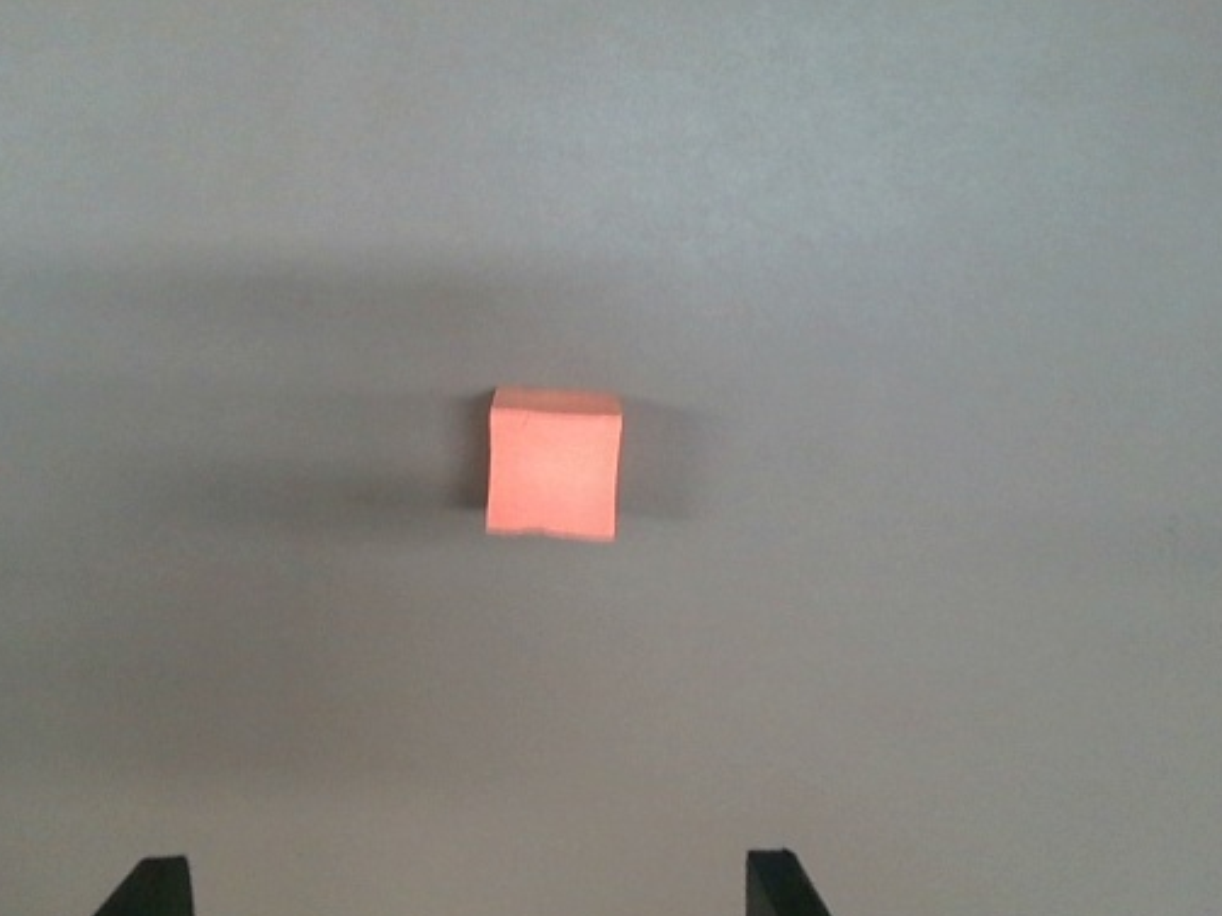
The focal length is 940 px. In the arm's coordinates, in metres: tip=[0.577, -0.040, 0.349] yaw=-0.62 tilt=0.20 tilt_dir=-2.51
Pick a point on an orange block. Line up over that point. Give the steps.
Orange block: at (552, 462)
Going straight down, the gripper lands at: (542, 464)
Offset right in the image ~ 0.004 m
Offset up in the image ~ 0.001 m
Image right, in the arm's axes = (cos(yaw), sin(yaw)) = (cos(-0.62), sin(-0.62)) = (0.814, -0.581)
Image up, in the arm's axes = (-sin(yaw), cos(yaw)) = (0.581, 0.814)
Move = offset right * image right + offset up * image up = 0.004 * (0.814, -0.581) + 0.001 * (0.581, 0.814) = (0.004, -0.002) m
New position = tip + move = (0.577, -0.040) + (0.004, -0.002) = (0.581, -0.042) m
Distance to move = sqrt(0.004**2 + (-0.002)**2) = 0.004 m
Lined up already (within 0.02 m)? 0.004 < 0.02, so yes
